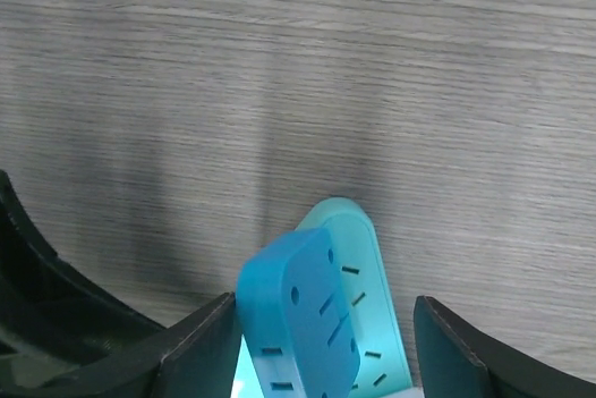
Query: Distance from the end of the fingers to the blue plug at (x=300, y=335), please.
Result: That's about 1.3 cm.
